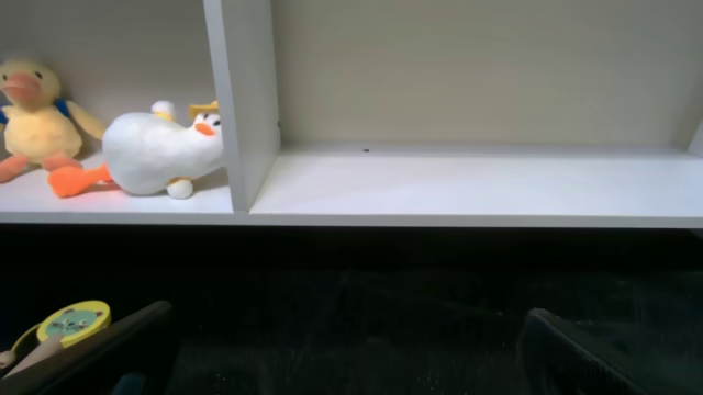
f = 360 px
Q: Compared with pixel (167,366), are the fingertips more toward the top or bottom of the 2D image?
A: top
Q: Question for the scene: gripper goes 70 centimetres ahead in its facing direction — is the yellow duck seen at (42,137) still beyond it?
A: no
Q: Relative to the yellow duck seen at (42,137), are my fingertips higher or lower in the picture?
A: lower
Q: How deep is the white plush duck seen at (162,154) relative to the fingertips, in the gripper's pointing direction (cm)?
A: 22.9
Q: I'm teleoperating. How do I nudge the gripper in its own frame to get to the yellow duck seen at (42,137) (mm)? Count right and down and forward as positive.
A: (-331, 46, 285)
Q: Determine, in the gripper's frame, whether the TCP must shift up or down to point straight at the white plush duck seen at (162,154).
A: down
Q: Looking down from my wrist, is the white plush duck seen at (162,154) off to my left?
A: yes
